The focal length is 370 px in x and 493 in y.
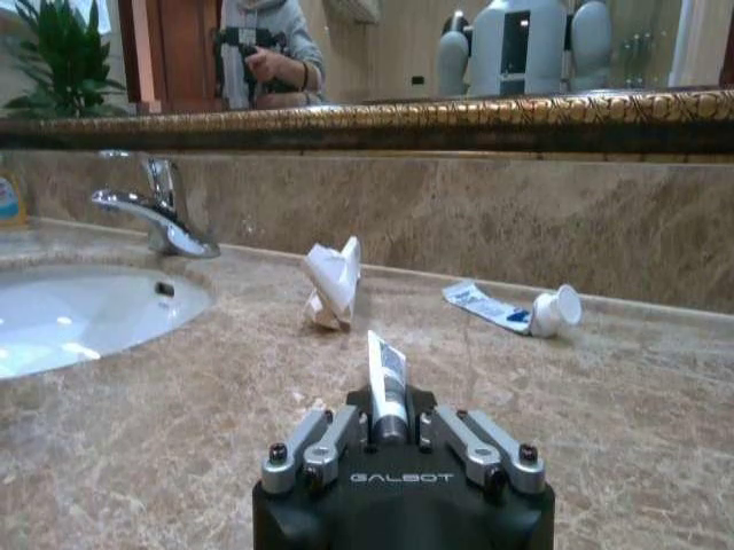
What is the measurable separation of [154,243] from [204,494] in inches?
22.52

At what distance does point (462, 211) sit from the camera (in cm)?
50.4

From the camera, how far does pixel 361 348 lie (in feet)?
1.111

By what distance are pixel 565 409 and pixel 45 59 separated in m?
1.430

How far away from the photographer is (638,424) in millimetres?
243

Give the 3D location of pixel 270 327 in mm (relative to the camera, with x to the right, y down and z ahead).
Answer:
(-101, 35, 386)

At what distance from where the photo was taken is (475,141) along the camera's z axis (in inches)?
18.94

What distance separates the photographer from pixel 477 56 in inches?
46.46

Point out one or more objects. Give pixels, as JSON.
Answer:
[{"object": "small white tube", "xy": [387, 377]}]

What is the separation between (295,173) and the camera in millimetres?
604

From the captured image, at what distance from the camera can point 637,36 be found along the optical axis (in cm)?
196.0

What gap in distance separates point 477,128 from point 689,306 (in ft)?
0.928

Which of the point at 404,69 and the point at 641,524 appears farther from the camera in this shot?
the point at 404,69

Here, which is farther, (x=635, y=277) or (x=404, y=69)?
(x=404, y=69)

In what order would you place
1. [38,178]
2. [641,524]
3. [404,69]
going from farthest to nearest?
[404,69]
[38,178]
[641,524]

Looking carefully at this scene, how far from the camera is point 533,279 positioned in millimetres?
479

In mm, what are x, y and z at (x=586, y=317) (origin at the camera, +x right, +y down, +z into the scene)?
(233, 29, 397)

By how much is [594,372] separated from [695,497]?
0.372ft
